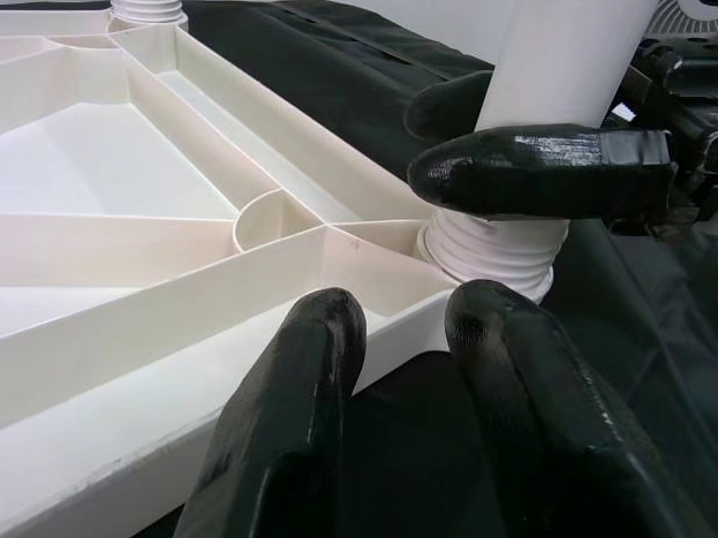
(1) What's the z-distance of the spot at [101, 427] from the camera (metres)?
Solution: Around 0.143 metres.
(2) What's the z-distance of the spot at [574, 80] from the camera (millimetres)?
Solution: 128 millimetres or so.
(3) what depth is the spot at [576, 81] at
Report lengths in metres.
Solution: Around 0.128 metres.
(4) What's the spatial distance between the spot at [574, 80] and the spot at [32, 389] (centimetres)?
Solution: I get 18.0 centimetres.
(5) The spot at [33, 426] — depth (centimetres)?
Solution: Approximately 14.1 centimetres.
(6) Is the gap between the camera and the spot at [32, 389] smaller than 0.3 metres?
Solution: yep
